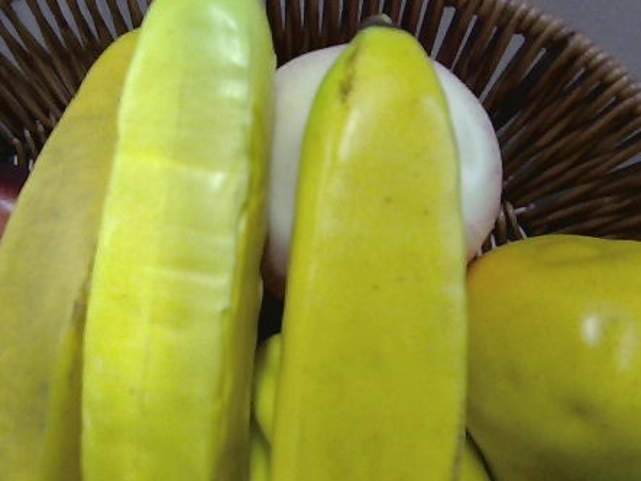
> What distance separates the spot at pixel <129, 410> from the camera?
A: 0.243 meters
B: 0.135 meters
B
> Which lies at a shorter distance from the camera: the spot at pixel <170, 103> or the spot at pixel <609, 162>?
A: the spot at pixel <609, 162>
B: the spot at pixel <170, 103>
B
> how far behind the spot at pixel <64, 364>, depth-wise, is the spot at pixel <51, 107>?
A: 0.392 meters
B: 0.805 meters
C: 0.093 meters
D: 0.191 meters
C
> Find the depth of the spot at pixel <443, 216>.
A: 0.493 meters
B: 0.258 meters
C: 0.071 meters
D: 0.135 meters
D
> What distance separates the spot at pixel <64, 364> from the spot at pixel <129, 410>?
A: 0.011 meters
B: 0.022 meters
B
